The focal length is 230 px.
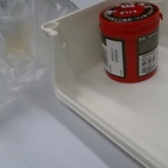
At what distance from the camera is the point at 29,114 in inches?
9.87

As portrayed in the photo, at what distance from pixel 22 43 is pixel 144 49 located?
0.502 feet

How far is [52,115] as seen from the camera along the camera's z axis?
24.5 centimetres

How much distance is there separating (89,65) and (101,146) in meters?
0.126

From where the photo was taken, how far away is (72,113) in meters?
0.243

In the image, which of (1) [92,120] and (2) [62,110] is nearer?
(1) [92,120]

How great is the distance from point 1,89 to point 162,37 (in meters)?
0.237

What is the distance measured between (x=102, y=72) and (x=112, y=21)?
0.249 ft

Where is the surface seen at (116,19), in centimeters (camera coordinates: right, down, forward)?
(3.4, -6.6, 23.9)

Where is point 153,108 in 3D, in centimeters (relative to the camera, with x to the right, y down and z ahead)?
(7.1, 2.5, 23.5)

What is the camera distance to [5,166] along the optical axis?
19.7 centimetres

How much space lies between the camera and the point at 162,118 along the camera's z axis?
0.223 m

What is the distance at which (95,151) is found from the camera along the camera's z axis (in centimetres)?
19.7

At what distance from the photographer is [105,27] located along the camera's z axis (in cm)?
24.7

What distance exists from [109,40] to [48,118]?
4.19 inches

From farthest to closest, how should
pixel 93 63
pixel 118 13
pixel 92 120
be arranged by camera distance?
pixel 93 63, pixel 118 13, pixel 92 120

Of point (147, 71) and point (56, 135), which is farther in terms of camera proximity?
point (147, 71)

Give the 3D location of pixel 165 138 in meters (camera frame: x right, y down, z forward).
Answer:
(0.071, 0.048, 0.202)

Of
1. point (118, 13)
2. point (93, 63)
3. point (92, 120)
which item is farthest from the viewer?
point (93, 63)

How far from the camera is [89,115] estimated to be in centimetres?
20.8

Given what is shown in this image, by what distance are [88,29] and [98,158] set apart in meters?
0.155

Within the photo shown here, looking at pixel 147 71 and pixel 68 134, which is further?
pixel 147 71

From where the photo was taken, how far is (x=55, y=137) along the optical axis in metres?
0.218
